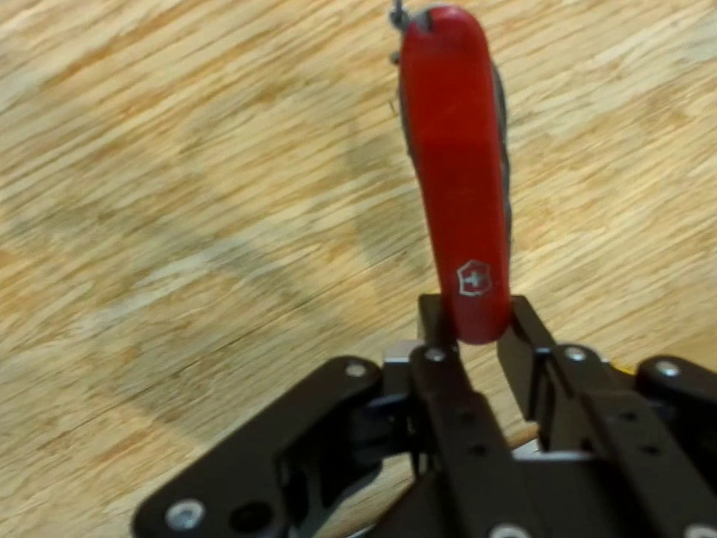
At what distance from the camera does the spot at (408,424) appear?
About 12.3 cm.

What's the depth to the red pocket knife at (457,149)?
That's 11.3 cm.

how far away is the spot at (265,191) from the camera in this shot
Depth: 20.3 cm.

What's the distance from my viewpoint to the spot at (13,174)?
It's about 18.2 cm away.

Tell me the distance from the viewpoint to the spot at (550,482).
Somewhere near 8.8 cm.

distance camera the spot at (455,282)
It's 14.1 cm away.

